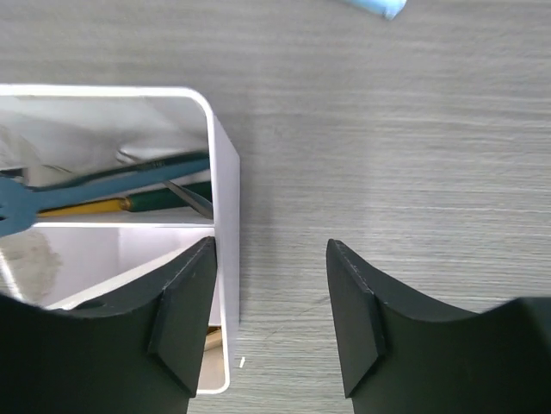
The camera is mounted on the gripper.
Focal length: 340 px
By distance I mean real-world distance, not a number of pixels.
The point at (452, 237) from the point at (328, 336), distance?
0.120 metres
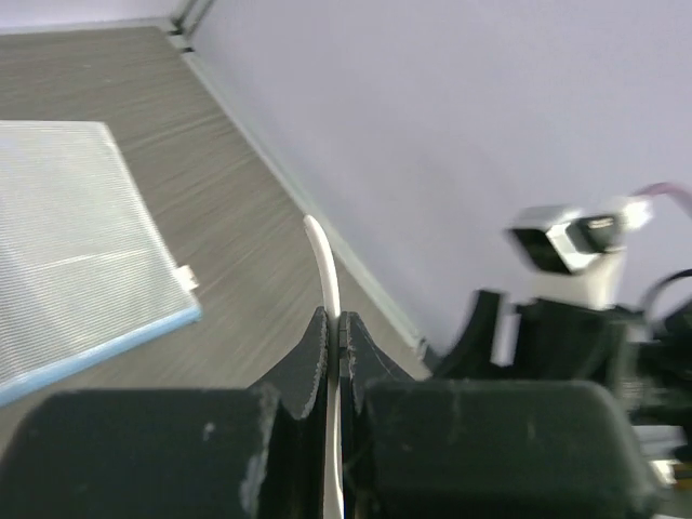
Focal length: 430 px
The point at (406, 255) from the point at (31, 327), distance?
0.532 metres
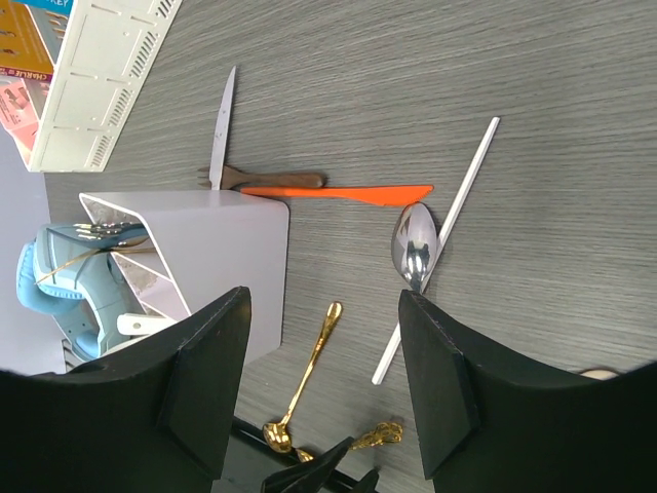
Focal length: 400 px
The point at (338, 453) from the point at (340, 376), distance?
0.059 metres
